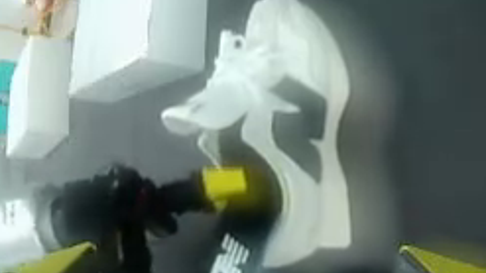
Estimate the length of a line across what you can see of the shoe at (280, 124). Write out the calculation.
Real size ≈ 22.5 cm
Edges: (221, 41), (350, 222)
Size in the image = √((350 - 221)² + (222 - 41)²) = 222 px
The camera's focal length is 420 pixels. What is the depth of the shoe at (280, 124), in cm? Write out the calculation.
Depth = focal length × real size / size in the image = 420 × 22.5 / 222 = 42.6 cm
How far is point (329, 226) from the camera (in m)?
0.380
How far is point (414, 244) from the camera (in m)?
0.335
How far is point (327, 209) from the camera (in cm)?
37.9
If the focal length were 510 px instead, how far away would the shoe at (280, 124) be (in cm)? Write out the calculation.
Depth = focal length × real size / size in the image = 510 × 22.5 / 222 = 51.7 cm
